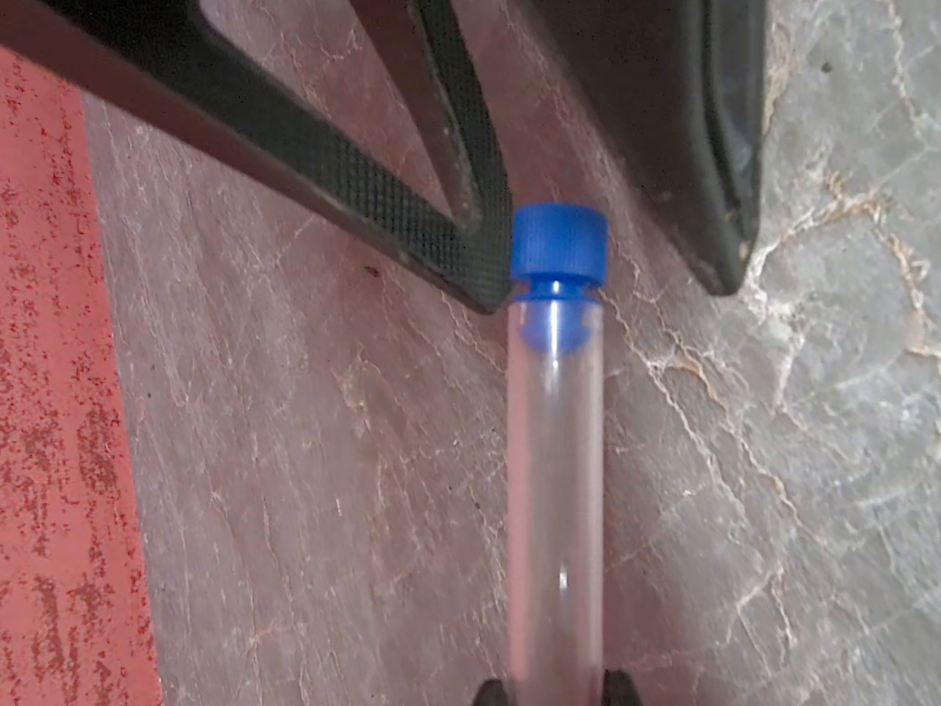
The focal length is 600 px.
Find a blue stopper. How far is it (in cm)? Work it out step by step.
Position in the image: (559, 227)
Edges: (512, 248), (607, 253)
Size in the image = √((607 − 512)² + (253 − 248)²) = 95 px
Actual size ≈ 1.5 cm
Distance from the camera = focal length × actual size / size in the image = 600 × 1.5 / 95 = 9.5 cm
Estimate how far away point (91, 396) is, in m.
0.393
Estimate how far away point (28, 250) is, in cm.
39.2
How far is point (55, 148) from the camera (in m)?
0.426
